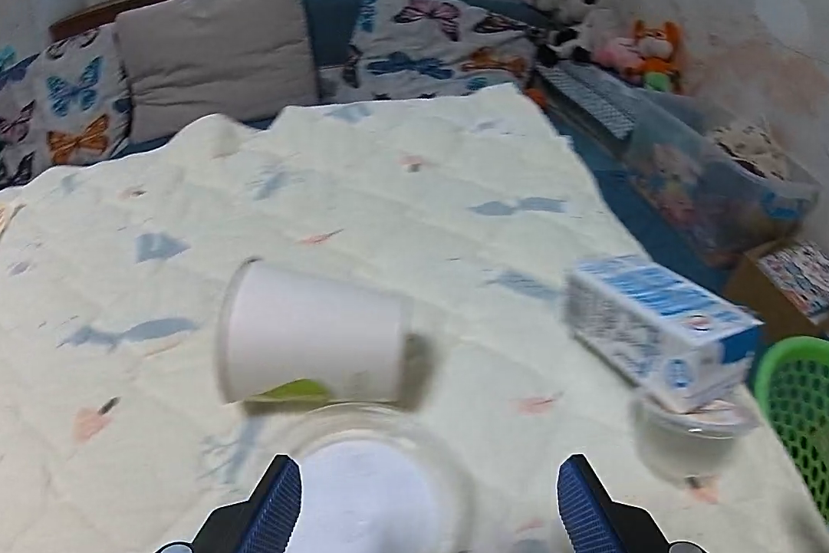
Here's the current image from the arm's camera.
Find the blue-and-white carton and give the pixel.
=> 662,327
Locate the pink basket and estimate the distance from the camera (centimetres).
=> No pink basket in view, so I can't say.
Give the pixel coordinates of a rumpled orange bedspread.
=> This photo doesn't show any rumpled orange bedspread.
